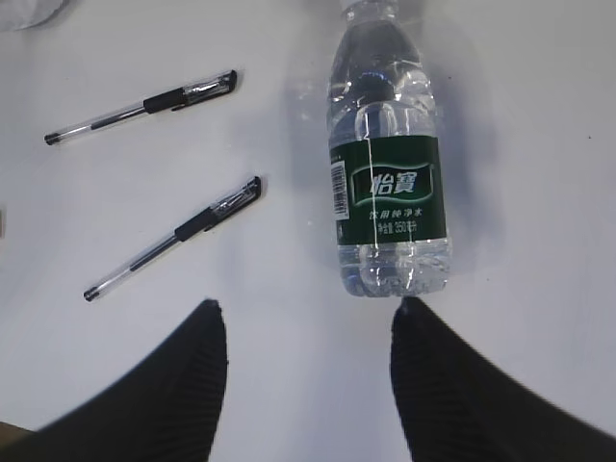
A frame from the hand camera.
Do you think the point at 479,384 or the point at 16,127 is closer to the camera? point at 479,384
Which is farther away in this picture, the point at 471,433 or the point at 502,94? point at 502,94
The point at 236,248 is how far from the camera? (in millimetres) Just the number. 315
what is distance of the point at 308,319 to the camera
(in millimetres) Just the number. 303
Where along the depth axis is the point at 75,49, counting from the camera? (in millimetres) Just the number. 346
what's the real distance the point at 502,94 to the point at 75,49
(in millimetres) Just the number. 295
